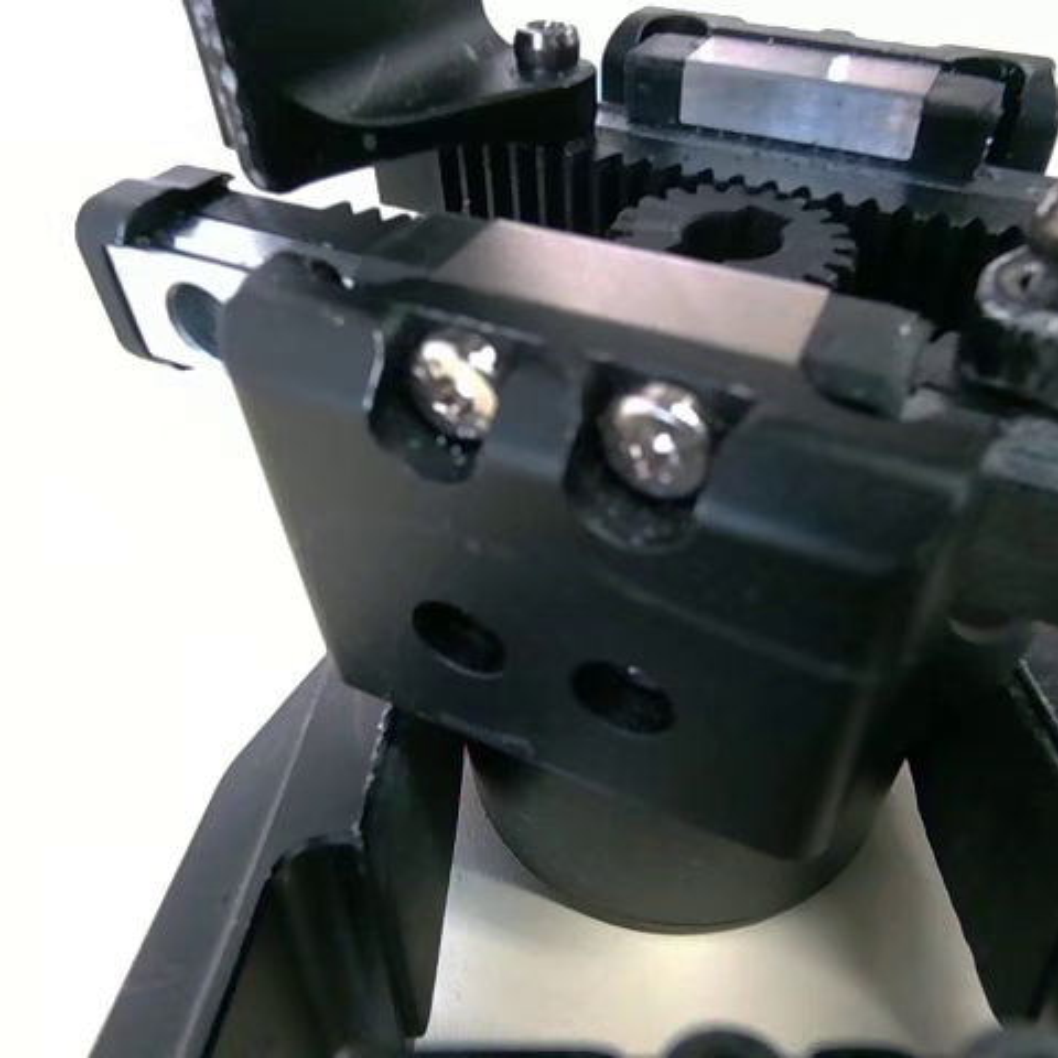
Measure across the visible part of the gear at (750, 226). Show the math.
Physical size ≈ 1.4 cm
Edge pixels: (638, 204), (854, 247)
Size in pixels = √((854 - 638)² + (247 - 204)²) = 220 px
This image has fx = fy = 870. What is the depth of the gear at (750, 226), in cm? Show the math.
Depth = focal length × physical size / size in pixels = 870 × 1.4 / 220 = 5.5 cm
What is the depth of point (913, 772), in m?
0.079
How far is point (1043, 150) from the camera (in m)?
0.066
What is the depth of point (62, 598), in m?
0.113
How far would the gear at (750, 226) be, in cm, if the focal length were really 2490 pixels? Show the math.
Depth = focal length × physical size / size in pixels = 2490 × 1.4 / 220 = 15.8 cm
